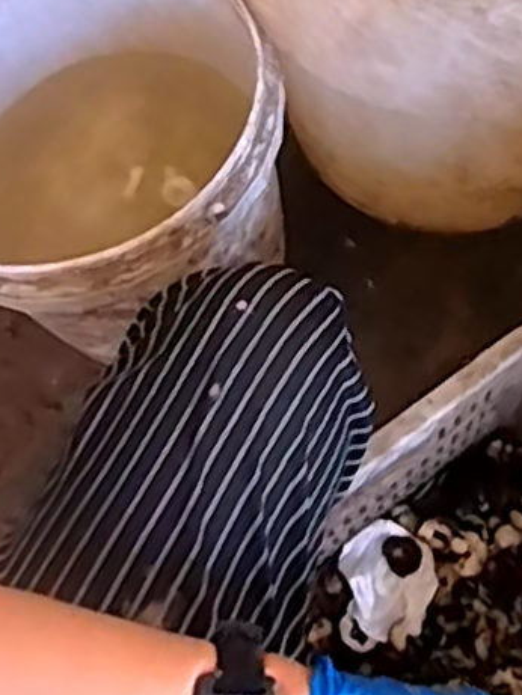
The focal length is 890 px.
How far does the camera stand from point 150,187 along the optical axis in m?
0.801

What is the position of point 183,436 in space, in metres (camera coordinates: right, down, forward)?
(-0.038, 0.042, 0.479)

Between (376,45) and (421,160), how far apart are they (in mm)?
177

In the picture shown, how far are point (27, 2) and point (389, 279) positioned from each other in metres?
0.425

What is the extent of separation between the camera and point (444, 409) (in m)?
0.608

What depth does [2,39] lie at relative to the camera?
768mm

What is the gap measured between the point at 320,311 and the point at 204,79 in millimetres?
435

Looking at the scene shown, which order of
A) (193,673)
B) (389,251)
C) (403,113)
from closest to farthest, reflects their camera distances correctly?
(193,673) < (403,113) < (389,251)

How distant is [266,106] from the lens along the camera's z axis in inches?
25.76

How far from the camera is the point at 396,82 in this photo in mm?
605

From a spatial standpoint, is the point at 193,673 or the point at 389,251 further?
the point at 389,251

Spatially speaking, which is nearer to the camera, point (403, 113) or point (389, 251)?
point (403, 113)

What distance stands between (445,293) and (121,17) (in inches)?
15.90

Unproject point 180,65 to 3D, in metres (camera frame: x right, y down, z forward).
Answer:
(-0.079, -0.274, 0.849)

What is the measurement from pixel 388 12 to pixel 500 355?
244 millimetres

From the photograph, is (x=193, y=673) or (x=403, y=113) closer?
(x=193, y=673)

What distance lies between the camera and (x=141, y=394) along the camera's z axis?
495 mm

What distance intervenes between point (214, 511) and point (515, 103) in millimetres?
362

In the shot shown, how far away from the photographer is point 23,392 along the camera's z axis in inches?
37.99

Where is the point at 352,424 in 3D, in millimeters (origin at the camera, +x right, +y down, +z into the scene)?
(55, 43, 539)

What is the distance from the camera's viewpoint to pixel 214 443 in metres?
0.478

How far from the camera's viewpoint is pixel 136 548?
47.1 cm

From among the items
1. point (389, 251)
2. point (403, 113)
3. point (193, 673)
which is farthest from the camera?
point (389, 251)
